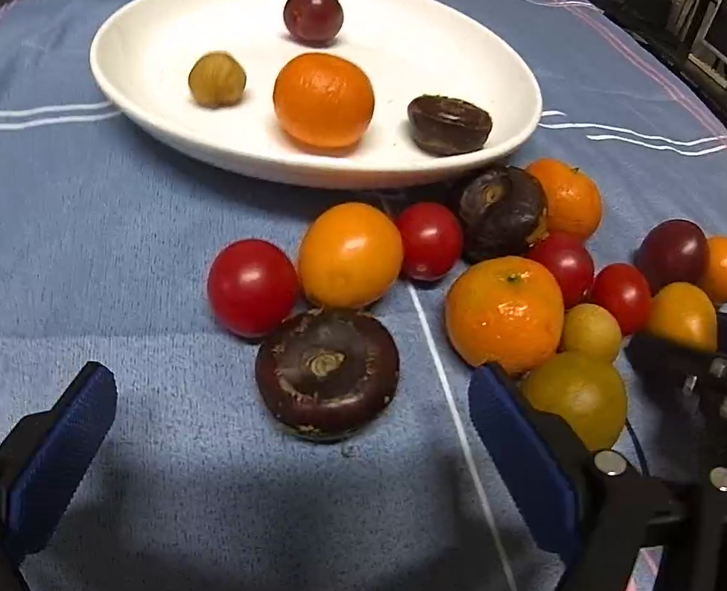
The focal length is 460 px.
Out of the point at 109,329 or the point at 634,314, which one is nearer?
the point at 109,329

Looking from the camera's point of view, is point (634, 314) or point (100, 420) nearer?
point (100, 420)

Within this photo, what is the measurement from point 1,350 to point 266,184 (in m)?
0.13

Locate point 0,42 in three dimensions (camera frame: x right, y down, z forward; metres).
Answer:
(-0.274, -0.191, 0.228)

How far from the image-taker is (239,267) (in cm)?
13.5

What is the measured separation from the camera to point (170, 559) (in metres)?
0.10

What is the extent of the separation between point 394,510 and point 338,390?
0.04m

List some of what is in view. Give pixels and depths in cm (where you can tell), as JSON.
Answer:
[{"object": "blue striped tablecloth", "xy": [1, 275], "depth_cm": 13.4}, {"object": "white oval ceramic plate", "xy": [511, 81], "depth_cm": 24.8}, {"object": "dark brown water chestnut", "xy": [449, 124]}, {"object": "round orange mandarin", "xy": [322, 100], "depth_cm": 17.5}, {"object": "yellowish chestnut-shaped fruit", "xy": [217, 79], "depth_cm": 19.8}, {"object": "dark red grape-like fruit", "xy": [313, 16], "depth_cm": 24.6}]

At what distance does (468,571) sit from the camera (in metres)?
0.12

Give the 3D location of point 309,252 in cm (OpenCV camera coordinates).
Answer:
(-1.7, -1.4, 14.6)

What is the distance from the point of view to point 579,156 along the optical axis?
26.0 centimetres

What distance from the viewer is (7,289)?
0.13 meters

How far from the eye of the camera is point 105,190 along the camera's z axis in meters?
0.17

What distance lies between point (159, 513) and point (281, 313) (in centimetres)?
7.1

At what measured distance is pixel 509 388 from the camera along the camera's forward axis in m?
0.10

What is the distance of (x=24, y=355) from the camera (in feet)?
0.40

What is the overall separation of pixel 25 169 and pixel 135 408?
135 mm

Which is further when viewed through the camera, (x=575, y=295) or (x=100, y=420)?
(x=575, y=295)
